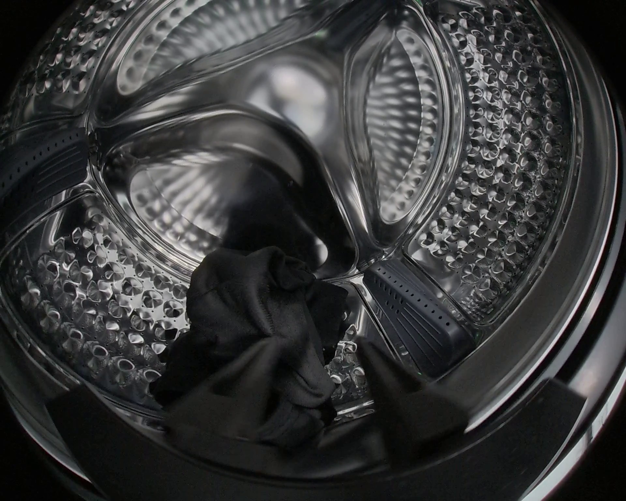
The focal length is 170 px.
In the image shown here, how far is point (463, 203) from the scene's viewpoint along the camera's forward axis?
0.629 ft

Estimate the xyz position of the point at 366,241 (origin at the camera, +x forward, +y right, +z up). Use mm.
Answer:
(240, 79, 12)

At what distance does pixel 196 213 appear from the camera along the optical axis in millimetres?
169

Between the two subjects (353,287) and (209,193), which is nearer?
(209,193)

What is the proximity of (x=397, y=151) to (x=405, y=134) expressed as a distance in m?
0.03

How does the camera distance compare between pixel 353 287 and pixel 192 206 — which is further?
pixel 353 287

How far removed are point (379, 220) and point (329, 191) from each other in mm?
97

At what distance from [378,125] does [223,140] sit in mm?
163

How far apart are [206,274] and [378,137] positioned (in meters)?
0.22

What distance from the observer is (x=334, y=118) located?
134 mm

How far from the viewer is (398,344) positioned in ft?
0.57

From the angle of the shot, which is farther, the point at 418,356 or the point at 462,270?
the point at 462,270

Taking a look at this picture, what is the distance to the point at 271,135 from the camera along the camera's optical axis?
0.14 meters

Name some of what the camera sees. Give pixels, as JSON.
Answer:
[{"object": "black garment", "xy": [260, 338]}, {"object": "drum", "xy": [509, 162]}]

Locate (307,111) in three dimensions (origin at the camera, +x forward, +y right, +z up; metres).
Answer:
(0.127, -0.005, 0.127)

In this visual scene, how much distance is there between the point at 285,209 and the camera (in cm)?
19.6

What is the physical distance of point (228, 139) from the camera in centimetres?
13.3

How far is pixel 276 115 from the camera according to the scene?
12.6 centimetres
